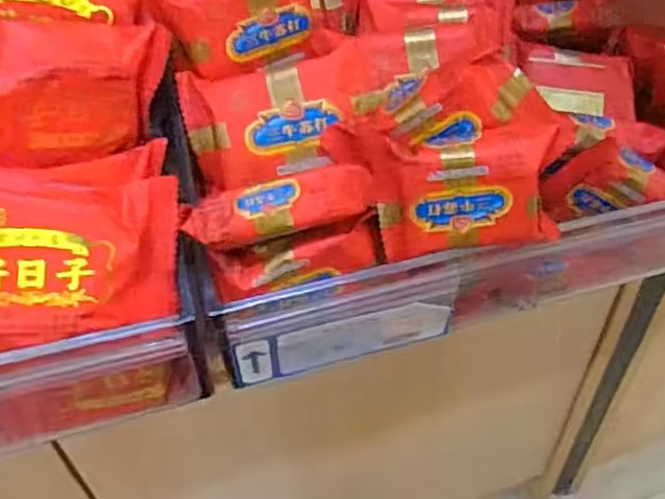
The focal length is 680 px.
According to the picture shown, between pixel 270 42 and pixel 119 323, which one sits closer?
pixel 119 323

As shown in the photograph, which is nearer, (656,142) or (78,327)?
(78,327)

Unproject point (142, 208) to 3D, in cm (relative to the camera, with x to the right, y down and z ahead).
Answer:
(-6.6, -1.6, 26.3)

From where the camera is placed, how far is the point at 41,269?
0.258 m

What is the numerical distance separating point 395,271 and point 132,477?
35.1cm

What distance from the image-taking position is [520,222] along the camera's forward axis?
270 mm

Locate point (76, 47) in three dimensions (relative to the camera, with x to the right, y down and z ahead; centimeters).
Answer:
(-9.2, -7.6, 27.0)

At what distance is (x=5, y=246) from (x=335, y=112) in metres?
0.126

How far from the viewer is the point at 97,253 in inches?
10.22

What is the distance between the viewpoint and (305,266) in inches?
11.04

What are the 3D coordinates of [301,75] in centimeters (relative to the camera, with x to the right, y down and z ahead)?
(-1.2, -7.3, 28.5)

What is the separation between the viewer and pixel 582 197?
1.005ft

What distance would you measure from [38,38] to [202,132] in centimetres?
6.7

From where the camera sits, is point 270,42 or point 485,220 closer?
point 485,220

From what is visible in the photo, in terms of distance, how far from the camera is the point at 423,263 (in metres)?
0.291

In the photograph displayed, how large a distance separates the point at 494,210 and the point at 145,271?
0.133 m

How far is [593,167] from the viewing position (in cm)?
29.8

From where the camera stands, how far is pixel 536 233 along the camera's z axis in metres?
0.275

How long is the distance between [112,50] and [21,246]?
3.11 inches

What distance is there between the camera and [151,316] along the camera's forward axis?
0.275m

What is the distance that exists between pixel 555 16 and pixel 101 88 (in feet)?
0.749
